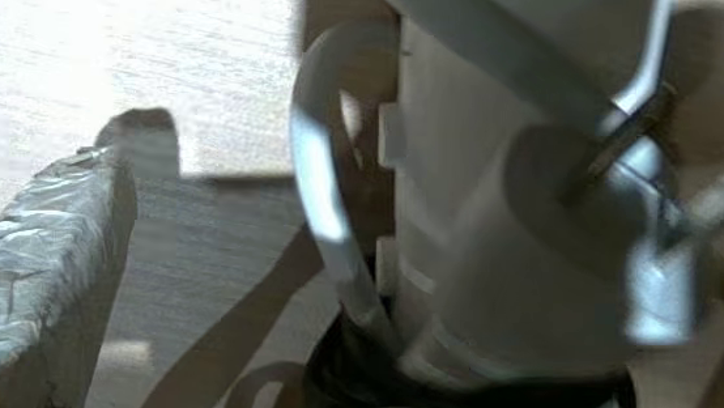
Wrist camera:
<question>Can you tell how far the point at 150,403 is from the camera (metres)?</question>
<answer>About 0.172m.</answer>
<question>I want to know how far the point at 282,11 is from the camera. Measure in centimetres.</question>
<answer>Somewhere near 14.4cm.</answer>
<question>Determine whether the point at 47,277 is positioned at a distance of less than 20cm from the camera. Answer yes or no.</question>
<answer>yes</answer>
